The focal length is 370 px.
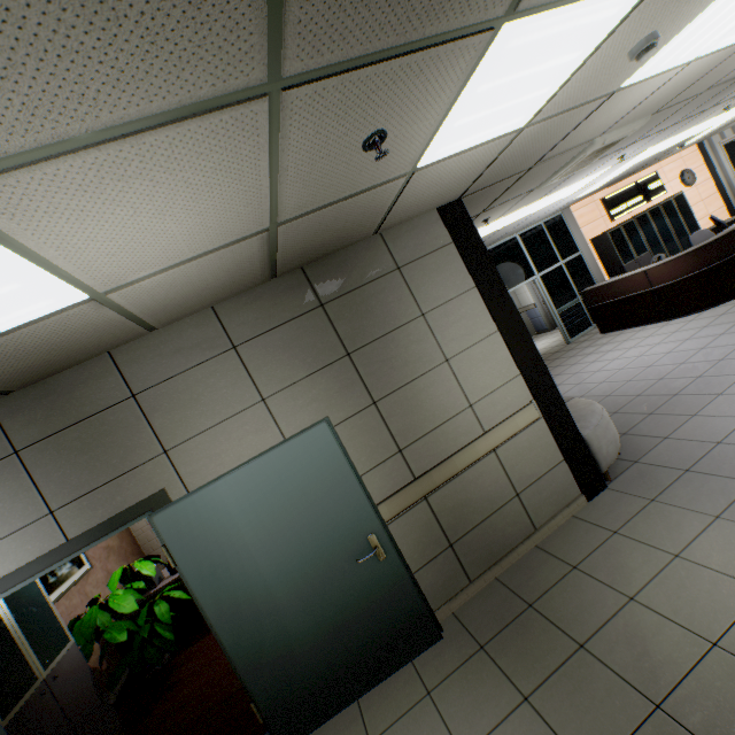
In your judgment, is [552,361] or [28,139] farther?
[552,361]

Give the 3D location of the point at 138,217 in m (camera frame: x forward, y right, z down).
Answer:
(1.48, -0.92, -0.60)

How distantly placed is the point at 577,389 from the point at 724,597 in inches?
186

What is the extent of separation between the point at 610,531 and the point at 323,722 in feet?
9.20

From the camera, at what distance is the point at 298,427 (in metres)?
3.07

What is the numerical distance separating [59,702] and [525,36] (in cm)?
590

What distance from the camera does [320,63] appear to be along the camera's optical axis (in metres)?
1.21

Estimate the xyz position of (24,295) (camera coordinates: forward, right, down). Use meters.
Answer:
(1.59, -1.48, -0.31)

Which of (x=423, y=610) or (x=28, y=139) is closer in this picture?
(x=28, y=139)

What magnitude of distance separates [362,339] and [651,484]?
308cm

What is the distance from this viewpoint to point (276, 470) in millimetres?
2832

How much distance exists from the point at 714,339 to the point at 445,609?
595 cm

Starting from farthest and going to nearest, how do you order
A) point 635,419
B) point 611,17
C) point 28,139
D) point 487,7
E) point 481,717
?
point 635,419 > point 481,717 > point 611,17 > point 487,7 > point 28,139

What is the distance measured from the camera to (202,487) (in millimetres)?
2791

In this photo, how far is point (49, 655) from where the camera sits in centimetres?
346

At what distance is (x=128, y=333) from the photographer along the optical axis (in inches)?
103

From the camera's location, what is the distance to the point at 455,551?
3324 millimetres

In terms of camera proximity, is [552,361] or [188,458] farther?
[552,361]

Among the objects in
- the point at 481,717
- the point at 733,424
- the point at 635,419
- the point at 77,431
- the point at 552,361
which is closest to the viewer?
the point at 481,717

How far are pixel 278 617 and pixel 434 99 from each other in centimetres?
348

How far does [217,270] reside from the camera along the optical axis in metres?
2.36

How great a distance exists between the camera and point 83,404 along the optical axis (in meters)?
2.71

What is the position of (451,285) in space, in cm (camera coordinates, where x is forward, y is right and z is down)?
(355, 82, -79)
